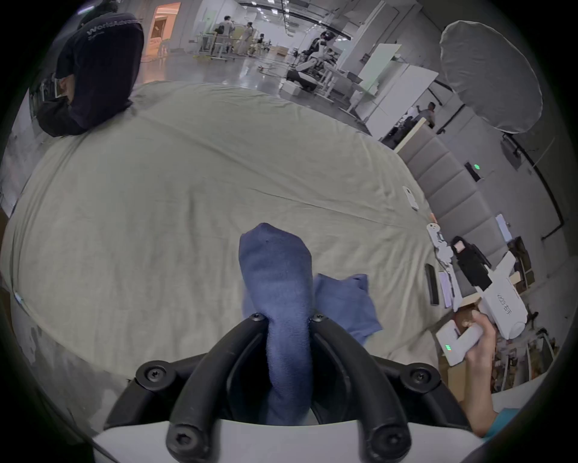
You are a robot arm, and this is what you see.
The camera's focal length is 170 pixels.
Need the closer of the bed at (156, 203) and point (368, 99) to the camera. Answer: The bed at (156, 203) sits closer.
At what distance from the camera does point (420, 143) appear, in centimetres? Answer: Approximately 86.6 cm.
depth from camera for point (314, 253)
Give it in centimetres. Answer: Point (314, 253) sits about 34.5 cm away.
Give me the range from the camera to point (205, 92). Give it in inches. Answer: It's 21.5 in away.
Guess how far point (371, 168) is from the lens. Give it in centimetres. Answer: Around 68.9 cm.
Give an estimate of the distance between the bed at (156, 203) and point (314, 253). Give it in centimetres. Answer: My estimate is 33.0 cm.
